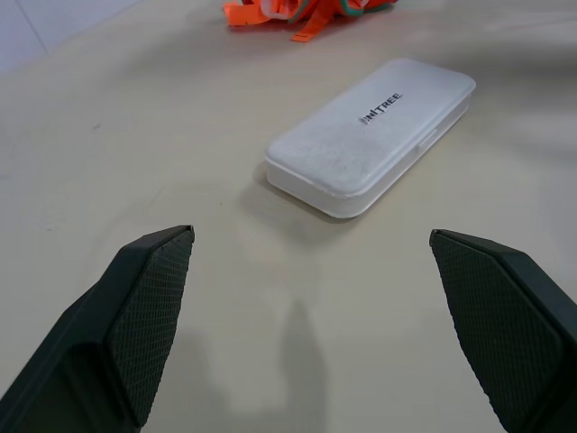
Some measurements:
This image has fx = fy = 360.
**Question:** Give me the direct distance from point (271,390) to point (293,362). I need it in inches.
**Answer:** 0.6 inches

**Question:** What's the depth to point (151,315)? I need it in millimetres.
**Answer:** 72 millimetres

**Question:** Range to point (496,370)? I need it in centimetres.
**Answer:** 7.2 centimetres

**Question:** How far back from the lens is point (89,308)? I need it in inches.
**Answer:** 2.4 inches

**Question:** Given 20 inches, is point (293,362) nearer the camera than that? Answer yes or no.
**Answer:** yes

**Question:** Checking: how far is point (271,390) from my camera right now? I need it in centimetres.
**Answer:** 16.0 centimetres

